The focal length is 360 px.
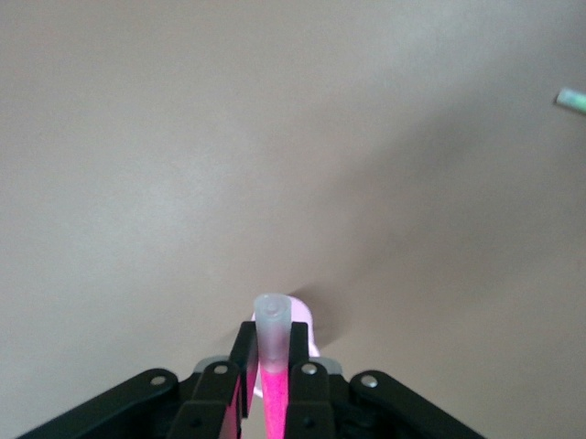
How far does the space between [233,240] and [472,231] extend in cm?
31.5

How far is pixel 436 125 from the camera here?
43.9cm

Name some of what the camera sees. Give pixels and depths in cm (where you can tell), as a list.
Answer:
- pink marker (275, 389): 16.1 cm
- pink cup (304, 317)

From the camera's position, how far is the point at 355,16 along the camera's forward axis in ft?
1.359

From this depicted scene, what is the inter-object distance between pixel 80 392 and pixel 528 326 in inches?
25.80

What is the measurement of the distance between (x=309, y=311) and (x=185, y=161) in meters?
0.260

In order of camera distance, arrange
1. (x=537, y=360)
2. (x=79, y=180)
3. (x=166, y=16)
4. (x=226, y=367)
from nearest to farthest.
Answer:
(x=226, y=367)
(x=166, y=16)
(x=79, y=180)
(x=537, y=360)

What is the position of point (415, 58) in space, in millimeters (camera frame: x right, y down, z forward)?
(144, -198, 424)

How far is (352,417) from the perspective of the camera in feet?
0.352

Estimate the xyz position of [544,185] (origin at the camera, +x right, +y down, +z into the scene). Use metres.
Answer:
(0.321, -0.049, 0.454)

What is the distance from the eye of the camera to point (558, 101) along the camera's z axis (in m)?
0.432

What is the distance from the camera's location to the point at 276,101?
0.435m

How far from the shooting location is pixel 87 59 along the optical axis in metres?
0.426

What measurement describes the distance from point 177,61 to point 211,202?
0.175 meters

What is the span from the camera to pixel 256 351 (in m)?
0.155

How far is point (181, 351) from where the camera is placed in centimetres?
50.5

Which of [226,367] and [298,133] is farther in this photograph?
[298,133]

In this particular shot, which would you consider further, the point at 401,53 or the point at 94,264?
the point at 94,264
